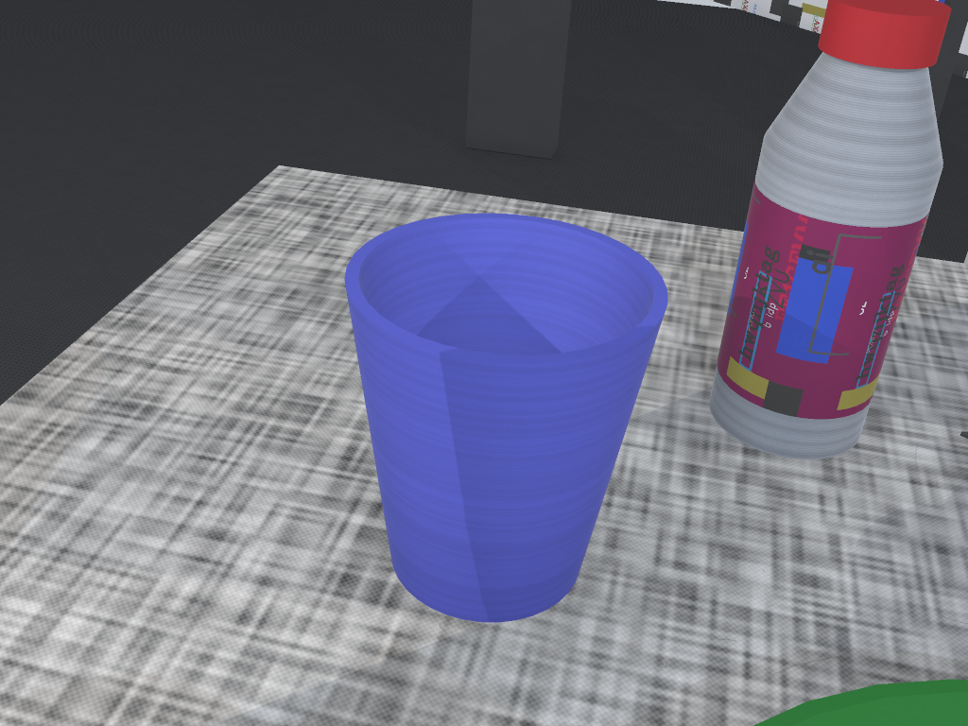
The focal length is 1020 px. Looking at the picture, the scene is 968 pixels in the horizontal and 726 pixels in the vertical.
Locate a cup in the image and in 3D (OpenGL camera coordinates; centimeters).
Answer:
(496, 424), at (0.3, -1.2, -20.5)

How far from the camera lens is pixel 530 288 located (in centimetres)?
25.9

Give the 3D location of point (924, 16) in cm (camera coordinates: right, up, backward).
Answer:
(10.8, 8.5, -25.0)

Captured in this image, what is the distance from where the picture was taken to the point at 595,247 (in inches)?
9.70

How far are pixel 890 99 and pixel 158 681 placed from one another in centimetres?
22.5

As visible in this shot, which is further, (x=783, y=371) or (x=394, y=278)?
(x=783, y=371)

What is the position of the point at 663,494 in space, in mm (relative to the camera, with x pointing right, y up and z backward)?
(51, -38, -291)

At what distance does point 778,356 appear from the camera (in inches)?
11.62

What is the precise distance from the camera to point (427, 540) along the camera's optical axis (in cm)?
23.3

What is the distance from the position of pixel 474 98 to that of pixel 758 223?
2.354 m

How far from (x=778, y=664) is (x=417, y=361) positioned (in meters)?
0.115

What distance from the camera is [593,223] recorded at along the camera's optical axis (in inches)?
17.75

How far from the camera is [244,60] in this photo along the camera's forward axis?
3.194 metres

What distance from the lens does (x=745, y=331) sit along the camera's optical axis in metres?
0.302

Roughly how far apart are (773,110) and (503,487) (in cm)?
307.1

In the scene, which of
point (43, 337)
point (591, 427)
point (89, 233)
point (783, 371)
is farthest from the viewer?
point (89, 233)

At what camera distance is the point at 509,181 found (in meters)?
2.458

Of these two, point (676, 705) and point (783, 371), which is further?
point (783, 371)
